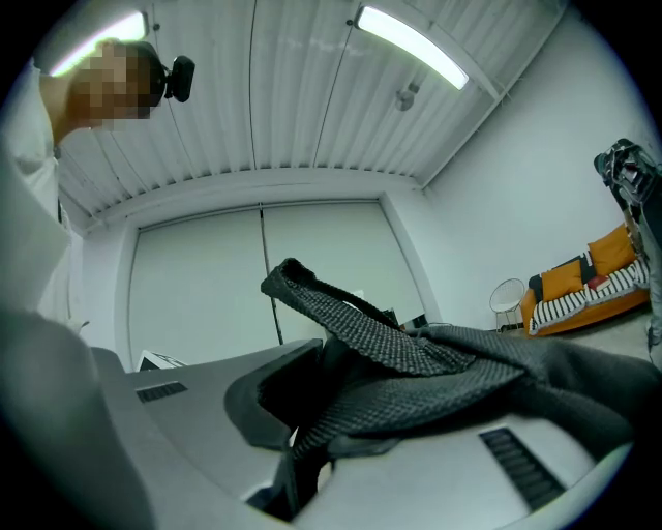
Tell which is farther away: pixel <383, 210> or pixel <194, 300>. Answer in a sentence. Of pixel <383, 210> and pixel <194, 300>, the one with the larger depth is pixel <383, 210>.
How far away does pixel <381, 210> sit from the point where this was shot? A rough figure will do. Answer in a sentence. As far as I can tell, pixel <381, 210> is 2.3 m from the camera.
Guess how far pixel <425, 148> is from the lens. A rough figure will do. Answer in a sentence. Pixel <425, 148> appears at a camera distance of 1.9 m.
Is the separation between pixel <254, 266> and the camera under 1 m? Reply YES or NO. NO
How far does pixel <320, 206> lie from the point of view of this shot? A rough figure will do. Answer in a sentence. The distance from the camera to pixel <320, 206> is 2.1 m.
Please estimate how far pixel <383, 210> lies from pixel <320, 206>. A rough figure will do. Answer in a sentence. In the real scene, pixel <383, 210> and pixel <320, 206> are separated by 1.0 m, point to point.
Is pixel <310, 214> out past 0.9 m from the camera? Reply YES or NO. YES
